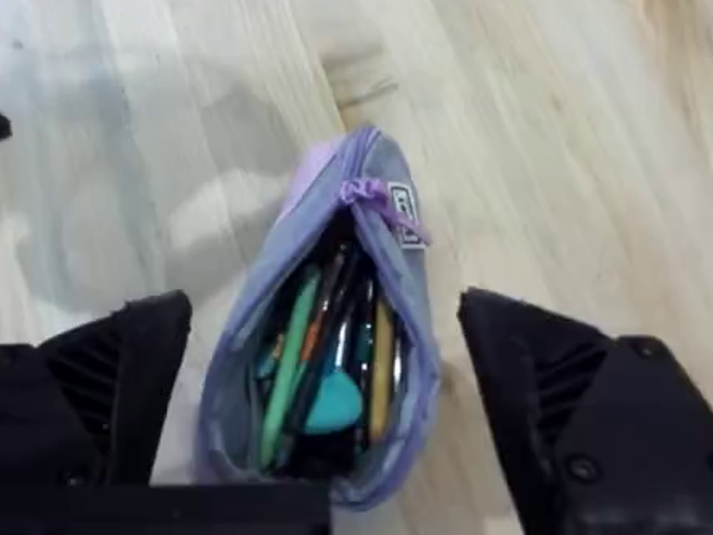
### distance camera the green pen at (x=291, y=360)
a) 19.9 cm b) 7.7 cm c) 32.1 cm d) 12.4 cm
c

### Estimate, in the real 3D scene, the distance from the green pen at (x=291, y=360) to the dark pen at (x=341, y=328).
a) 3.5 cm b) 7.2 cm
a

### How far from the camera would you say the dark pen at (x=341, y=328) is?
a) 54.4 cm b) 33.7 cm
b

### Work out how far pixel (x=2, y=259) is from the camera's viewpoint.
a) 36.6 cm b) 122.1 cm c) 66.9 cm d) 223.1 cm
a

